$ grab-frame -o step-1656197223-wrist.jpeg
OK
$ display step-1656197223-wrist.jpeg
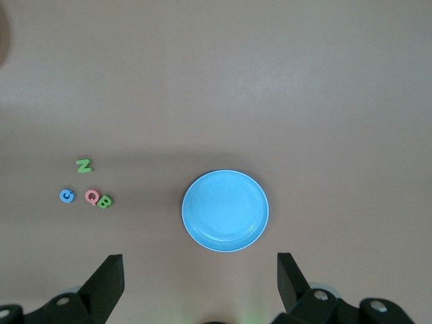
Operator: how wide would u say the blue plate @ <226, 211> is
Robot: I'd say 19.9 cm.
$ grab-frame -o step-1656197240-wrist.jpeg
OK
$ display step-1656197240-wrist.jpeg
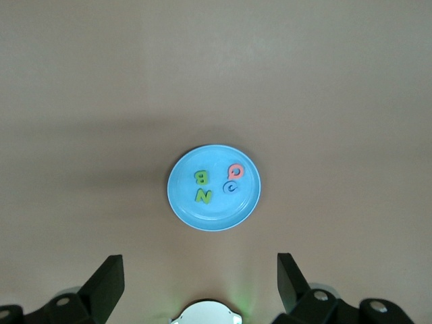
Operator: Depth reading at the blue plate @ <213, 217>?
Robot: The camera is 59.2 cm from the blue plate @ <213, 217>.
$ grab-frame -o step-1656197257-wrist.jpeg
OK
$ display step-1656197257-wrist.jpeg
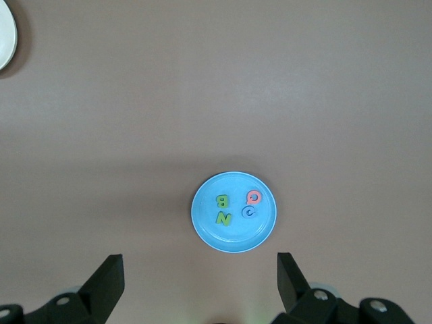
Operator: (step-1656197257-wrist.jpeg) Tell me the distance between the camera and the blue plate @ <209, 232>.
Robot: 63.3 cm.
